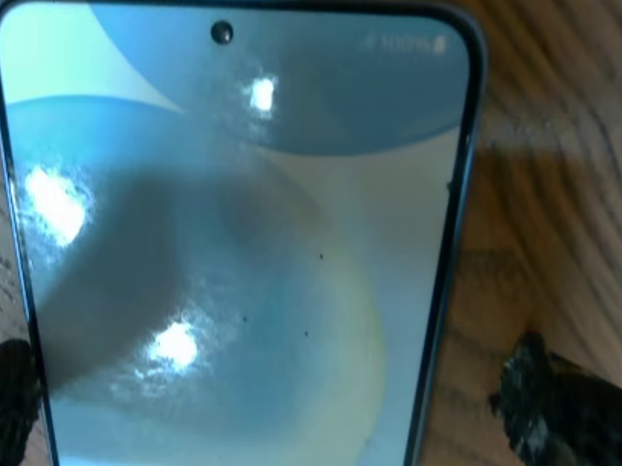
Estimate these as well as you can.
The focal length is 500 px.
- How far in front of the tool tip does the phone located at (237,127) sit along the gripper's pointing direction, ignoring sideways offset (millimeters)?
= 7
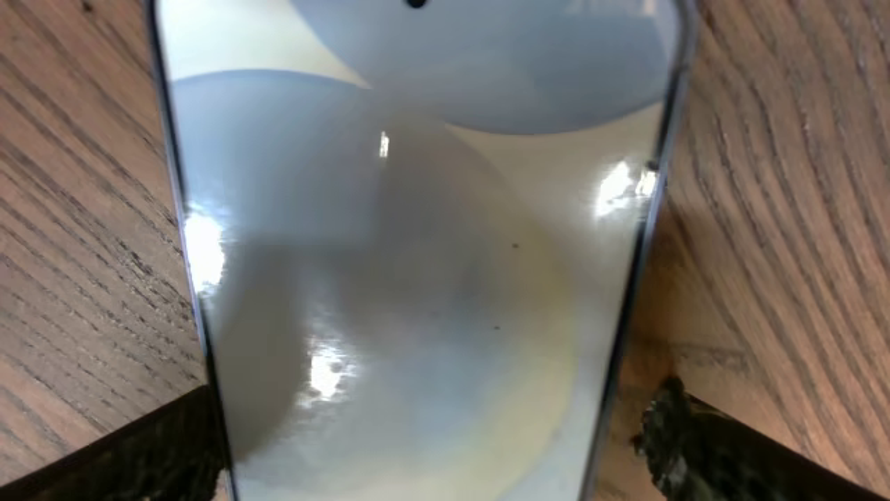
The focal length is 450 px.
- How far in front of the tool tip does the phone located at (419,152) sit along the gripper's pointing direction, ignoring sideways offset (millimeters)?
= 8
